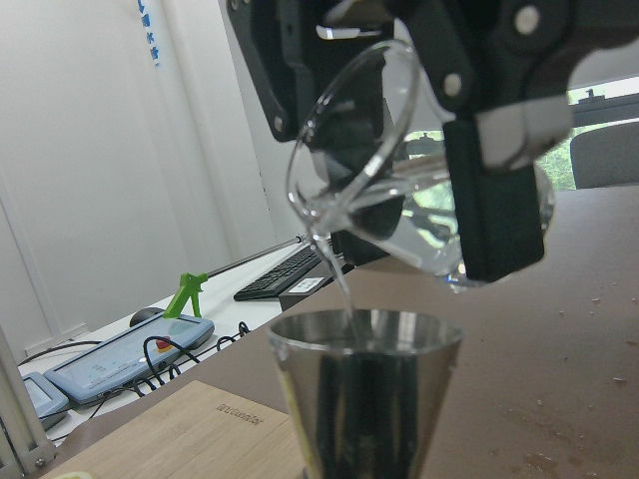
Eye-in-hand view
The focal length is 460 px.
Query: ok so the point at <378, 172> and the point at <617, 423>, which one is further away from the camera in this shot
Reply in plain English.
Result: That's the point at <617, 423>.
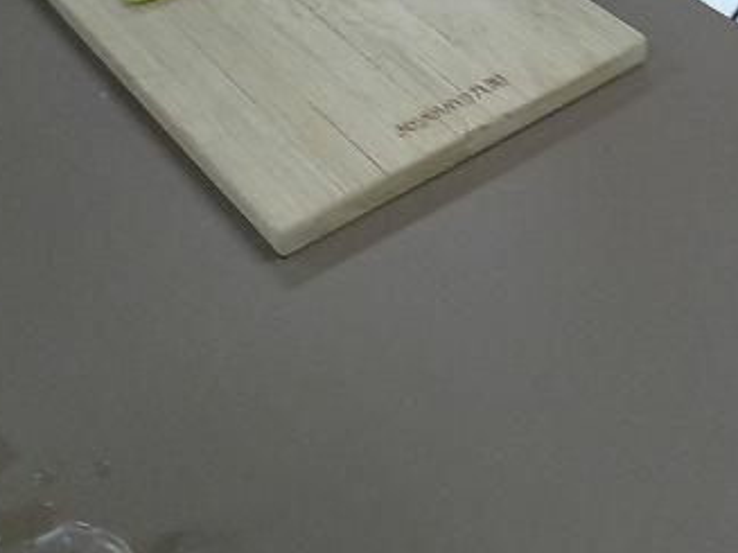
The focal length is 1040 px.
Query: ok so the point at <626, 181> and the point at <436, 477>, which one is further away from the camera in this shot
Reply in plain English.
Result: That's the point at <626, 181>.
